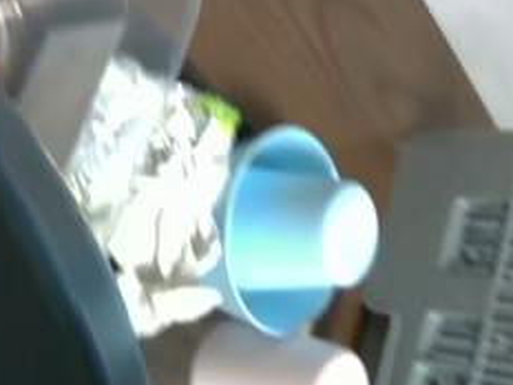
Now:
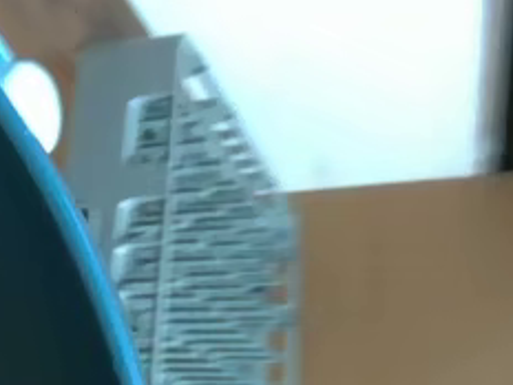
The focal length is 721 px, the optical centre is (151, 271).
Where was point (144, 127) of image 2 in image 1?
[471, 228]
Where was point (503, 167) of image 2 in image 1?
out of view
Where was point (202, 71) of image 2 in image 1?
out of view
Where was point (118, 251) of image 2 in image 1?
[418, 367]
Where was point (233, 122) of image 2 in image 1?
out of view
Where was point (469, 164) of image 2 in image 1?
out of view
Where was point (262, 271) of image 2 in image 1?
out of view
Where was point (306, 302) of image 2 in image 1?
out of view
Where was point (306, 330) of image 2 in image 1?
out of view
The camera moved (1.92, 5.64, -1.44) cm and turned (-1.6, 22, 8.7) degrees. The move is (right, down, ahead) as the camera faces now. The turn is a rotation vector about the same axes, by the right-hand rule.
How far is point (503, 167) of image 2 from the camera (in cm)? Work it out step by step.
Match in image 1: out of view, so can't triangulate
Depth: about 113.8 cm
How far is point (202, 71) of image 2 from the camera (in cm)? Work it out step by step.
Match in image 1: out of view, so can't triangulate
Depth: about 68.8 cm
